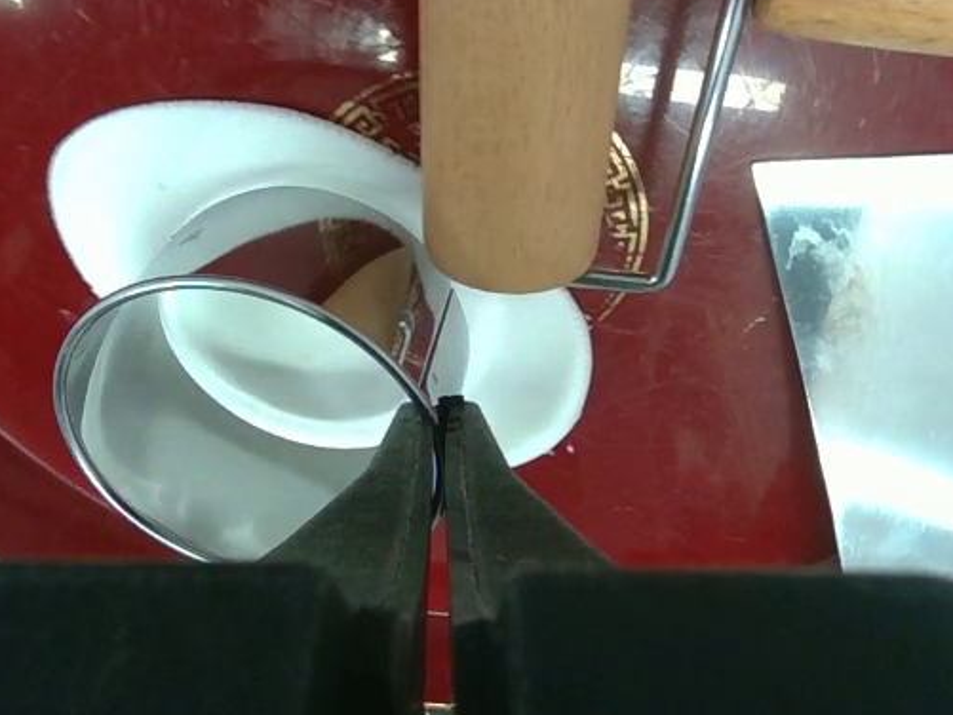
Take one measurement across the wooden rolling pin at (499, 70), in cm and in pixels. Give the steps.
True span ≈ 2.8 cm
Endpoints: (421, 70), (619, 70)
Apparent span = 619 - 421 = 198 px
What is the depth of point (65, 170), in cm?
16.2
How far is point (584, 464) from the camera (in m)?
0.205
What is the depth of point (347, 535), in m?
0.086
